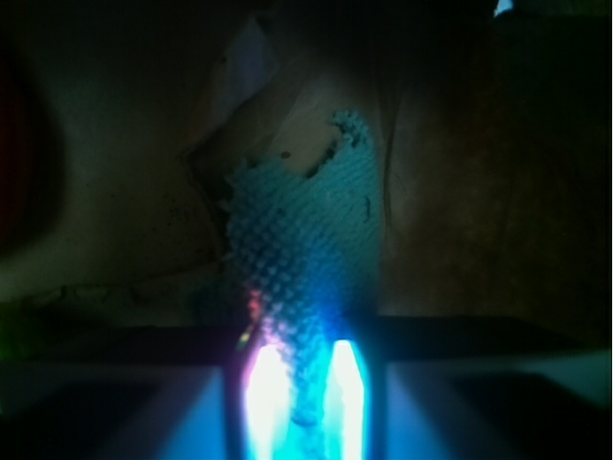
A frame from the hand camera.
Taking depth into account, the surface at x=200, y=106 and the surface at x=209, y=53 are 1.1 cm apart.
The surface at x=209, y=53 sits 6.5 cm from the camera.
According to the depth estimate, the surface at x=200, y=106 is 6.7 cm from the camera.
